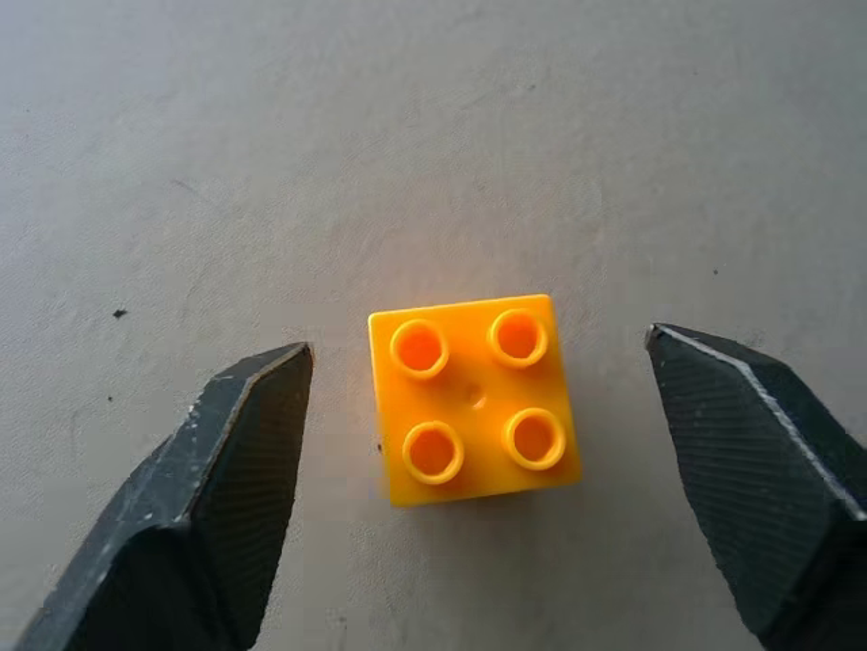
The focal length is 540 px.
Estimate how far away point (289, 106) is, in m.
0.141
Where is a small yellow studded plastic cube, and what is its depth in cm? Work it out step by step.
Position in the image: (472, 395)
Edges: (459, 302), (484, 496)
Span in the image = sqrt((484 - 459)^2 + (496 - 302)^2) = 196 px
Real span ≈ 3.3 cm
Depth = focal length * real span / span in the image = 540 * 3.3 / 196 = 9.1 cm
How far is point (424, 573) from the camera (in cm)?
10.9
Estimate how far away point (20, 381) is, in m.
0.118
